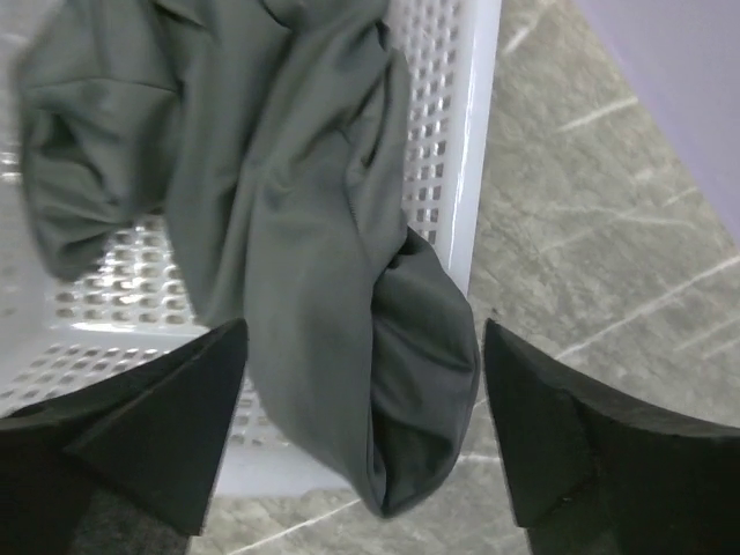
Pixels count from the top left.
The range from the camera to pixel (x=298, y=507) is 0.313 m.
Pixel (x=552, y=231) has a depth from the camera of 0.320 m.
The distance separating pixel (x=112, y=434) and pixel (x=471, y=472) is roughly 0.302 m.
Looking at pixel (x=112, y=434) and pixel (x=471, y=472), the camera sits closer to pixel (x=112, y=434).
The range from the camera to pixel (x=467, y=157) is 0.198 m.
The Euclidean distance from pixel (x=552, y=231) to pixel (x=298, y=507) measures 0.261 m.
